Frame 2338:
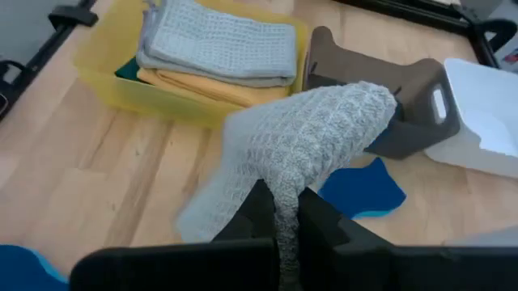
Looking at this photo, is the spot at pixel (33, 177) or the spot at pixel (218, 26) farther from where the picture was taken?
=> The spot at pixel (218, 26)
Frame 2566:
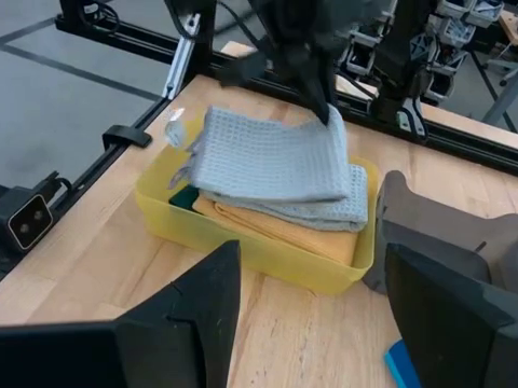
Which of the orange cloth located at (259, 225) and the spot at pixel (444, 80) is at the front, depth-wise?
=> The orange cloth located at (259, 225)
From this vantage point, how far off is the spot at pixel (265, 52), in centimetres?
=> 30.9 centimeters
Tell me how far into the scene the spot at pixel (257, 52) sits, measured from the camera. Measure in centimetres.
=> 30.6 centimeters
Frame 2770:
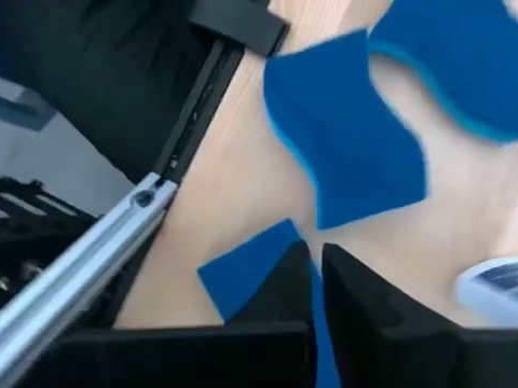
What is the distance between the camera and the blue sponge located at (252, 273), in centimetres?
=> 20.6 centimeters
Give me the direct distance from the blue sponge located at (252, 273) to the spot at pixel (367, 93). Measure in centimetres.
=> 12.5 centimeters
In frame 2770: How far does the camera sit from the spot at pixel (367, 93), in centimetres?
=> 19.9 centimeters
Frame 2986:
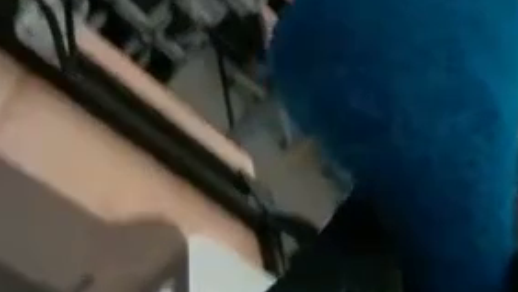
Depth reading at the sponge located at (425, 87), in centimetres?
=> 7.4 centimeters
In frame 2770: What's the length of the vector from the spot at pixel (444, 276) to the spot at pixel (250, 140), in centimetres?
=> 14.3 centimeters
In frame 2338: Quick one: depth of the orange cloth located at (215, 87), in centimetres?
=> 31.9 centimeters
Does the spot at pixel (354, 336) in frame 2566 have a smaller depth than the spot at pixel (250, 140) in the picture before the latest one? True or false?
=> False
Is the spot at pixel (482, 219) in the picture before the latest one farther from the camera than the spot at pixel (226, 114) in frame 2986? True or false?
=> False
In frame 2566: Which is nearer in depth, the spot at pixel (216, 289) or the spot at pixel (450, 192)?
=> The spot at pixel (216, 289)
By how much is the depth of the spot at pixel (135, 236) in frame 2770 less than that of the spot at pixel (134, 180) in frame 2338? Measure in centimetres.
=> 8.2 centimeters
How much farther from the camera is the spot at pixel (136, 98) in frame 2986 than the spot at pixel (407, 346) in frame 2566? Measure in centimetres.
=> 58.9 centimeters
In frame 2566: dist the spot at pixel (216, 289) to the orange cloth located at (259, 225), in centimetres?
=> 30.5 centimeters
